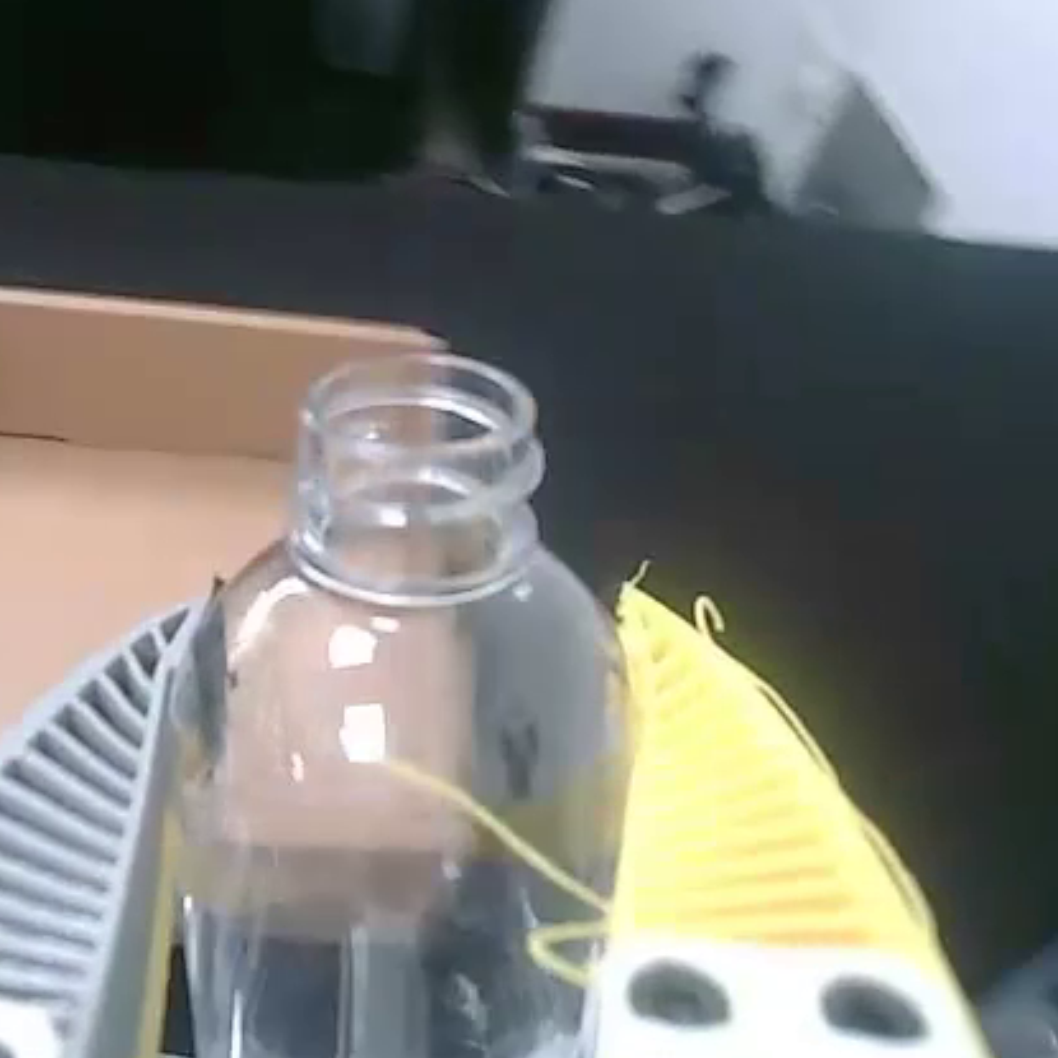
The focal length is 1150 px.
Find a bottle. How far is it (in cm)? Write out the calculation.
Pixel: (406, 669)
Opposite edges: (177, 722), (623, 722)
Size in the image = 623 - 177 = 446 px
True size ≈ 4.1 cm
Depth = focal length * true size / size in the image = 1150 * 4.1 / 446 = 10.6 cm
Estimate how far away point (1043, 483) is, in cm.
42.0
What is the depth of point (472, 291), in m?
0.467
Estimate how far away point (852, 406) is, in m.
0.440
